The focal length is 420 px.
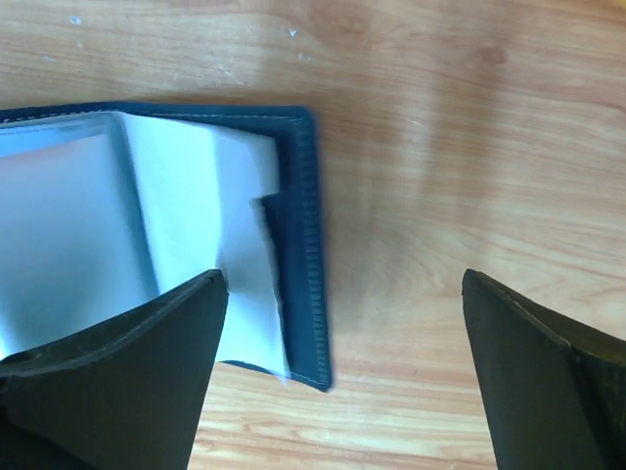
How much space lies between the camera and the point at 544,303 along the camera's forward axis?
0.547 feet

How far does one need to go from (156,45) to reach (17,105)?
2.20 inches

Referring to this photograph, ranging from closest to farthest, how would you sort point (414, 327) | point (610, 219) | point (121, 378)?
point (121, 378), point (610, 219), point (414, 327)

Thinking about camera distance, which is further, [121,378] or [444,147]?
[444,147]

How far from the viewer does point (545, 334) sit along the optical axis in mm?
84

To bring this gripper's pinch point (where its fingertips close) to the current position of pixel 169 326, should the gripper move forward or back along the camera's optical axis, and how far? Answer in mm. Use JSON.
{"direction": "back", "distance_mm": 43}

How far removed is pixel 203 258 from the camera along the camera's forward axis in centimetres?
15.8

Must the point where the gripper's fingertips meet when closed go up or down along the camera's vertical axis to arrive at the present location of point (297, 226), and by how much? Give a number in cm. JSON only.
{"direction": "up", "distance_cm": 2.0}

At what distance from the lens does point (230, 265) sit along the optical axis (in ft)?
0.51

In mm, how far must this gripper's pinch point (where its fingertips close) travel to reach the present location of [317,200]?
30

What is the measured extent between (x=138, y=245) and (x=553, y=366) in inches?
5.57

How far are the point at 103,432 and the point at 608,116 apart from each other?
166 mm

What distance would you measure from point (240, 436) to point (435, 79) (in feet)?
0.63

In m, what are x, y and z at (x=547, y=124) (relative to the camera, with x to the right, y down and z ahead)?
(0.080, -0.037, 0.136)

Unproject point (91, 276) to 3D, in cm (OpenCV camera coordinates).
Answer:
(-7.7, 1.5, 15.2)

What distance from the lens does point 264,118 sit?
13.7cm

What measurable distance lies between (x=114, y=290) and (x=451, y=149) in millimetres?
132

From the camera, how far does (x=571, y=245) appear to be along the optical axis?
0.15 metres

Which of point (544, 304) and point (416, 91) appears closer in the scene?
point (416, 91)

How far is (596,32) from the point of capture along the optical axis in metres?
0.12

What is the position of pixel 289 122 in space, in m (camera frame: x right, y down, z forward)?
(-0.007, -0.036, 0.137)

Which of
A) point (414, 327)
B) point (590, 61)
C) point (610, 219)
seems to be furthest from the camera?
point (414, 327)

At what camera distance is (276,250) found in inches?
6.05

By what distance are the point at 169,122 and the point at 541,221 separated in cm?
13.7

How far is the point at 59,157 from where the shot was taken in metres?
0.14

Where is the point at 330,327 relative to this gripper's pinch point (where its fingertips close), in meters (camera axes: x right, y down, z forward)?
(0.002, 0.023, 0.032)

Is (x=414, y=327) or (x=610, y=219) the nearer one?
(x=610, y=219)
